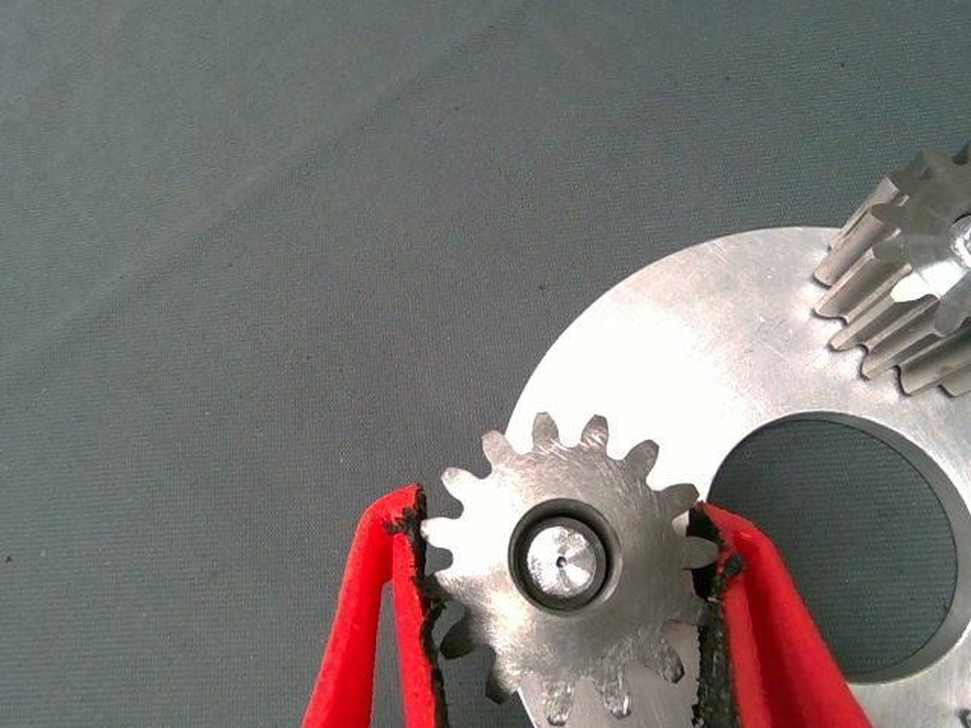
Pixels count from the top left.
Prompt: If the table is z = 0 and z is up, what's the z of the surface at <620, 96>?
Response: 0 millimeters.

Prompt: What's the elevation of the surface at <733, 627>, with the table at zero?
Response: 52 millimeters.

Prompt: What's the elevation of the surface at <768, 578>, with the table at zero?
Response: 52 millimeters.

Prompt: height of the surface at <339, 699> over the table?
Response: 66 millimeters.

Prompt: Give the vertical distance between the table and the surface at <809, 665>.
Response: 59 millimeters.

